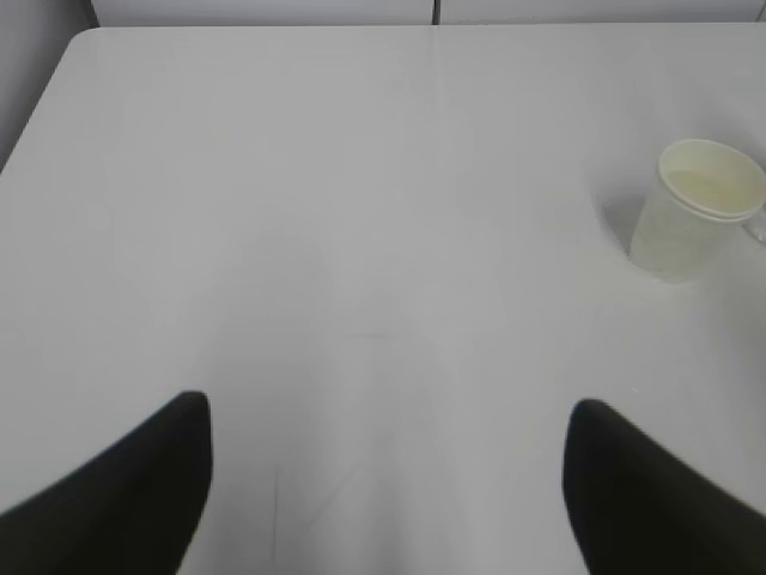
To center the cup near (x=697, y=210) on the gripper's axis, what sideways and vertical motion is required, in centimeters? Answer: right 19.5 cm; down 2.8 cm
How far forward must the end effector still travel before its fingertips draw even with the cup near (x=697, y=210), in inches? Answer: approx. 10.4 in
